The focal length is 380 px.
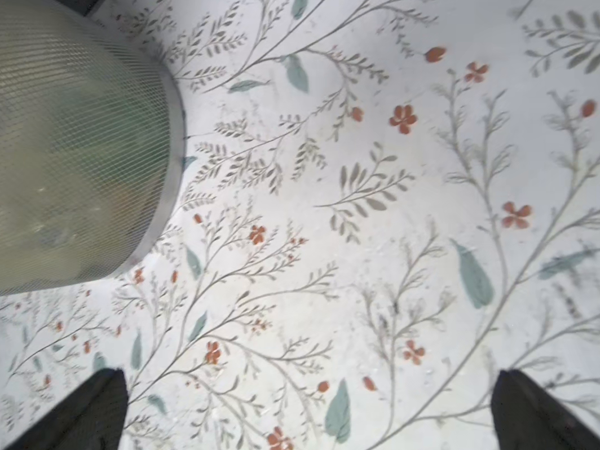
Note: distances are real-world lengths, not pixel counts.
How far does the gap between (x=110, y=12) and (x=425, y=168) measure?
39.7 cm

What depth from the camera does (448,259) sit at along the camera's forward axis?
0.21 metres

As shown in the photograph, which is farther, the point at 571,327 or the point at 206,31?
the point at 206,31

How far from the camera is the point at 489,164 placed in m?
0.20

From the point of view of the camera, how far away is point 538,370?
0.603ft

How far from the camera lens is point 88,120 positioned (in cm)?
26.1

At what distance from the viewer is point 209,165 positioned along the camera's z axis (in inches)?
12.29

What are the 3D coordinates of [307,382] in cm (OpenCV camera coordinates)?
(0.5, 9.1, 25.3)

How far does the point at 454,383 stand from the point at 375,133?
0.14 metres

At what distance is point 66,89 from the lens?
0.814ft

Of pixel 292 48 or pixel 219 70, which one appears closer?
pixel 292 48

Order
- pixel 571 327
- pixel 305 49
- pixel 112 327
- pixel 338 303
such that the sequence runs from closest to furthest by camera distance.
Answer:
1. pixel 571 327
2. pixel 338 303
3. pixel 305 49
4. pixel 112 327

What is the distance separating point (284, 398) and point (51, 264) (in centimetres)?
19.2

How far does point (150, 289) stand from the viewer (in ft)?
1.12

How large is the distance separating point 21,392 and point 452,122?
50.8 centimetres

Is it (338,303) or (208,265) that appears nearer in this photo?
(338,303)

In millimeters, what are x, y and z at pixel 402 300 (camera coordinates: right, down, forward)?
(58, 39, 220)

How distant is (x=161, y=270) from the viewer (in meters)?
0.34

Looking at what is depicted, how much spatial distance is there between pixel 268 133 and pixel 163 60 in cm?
15.3

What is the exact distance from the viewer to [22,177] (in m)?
0.24

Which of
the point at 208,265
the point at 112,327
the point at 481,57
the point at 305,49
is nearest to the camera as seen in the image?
the point at 481,57

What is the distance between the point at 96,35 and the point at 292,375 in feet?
0.91

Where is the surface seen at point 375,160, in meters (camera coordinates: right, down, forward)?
(0.047, -0.038, 0.231)
